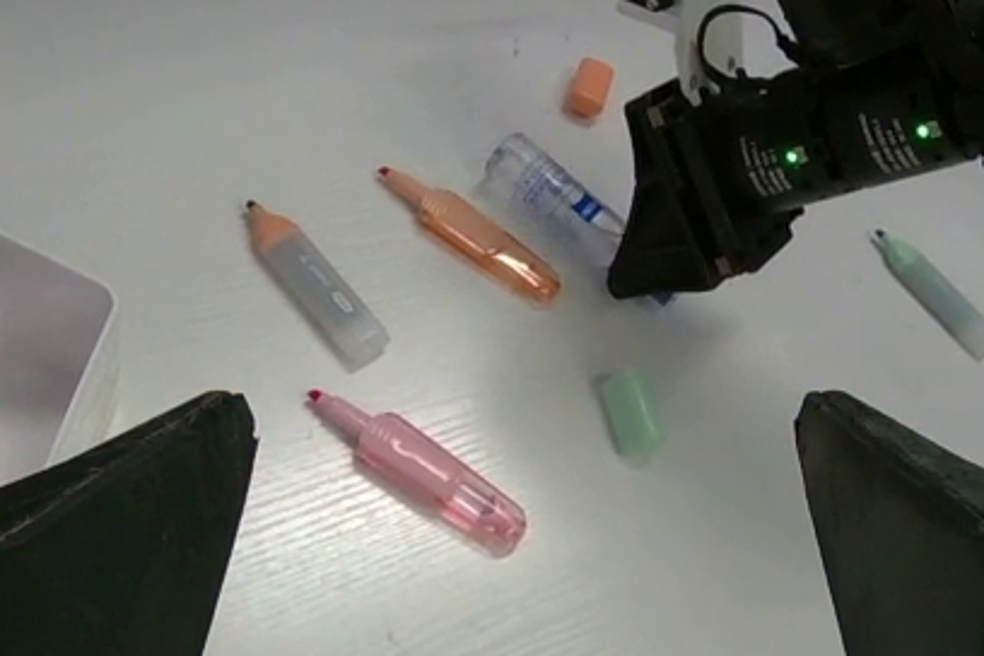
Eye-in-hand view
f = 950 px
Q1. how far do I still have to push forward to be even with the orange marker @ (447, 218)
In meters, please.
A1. Approximately 0.273 meters.

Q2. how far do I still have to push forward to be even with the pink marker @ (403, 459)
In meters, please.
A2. Approximately 0.132 meters.

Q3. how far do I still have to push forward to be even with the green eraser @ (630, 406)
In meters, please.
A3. Approximately 0.180 meters.

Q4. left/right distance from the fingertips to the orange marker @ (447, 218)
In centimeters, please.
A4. Left by 5.3 centimeters.

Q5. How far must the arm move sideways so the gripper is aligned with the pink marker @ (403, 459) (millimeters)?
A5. Left by 63 millimeters.

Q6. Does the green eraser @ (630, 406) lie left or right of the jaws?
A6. Right.

